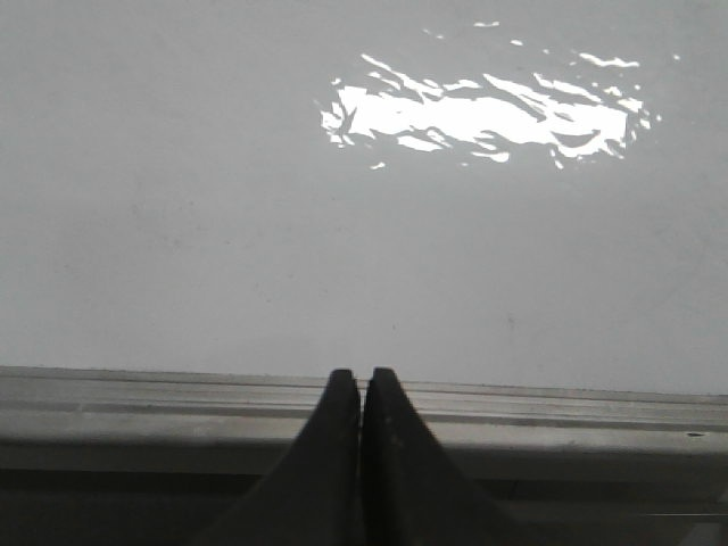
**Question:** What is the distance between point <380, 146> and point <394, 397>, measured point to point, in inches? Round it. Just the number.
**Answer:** 4

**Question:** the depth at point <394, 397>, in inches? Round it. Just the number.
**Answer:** 4

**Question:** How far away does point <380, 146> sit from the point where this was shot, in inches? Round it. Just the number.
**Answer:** 8

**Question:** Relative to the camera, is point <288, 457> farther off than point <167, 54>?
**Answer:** no

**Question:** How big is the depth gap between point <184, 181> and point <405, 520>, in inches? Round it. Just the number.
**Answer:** 5

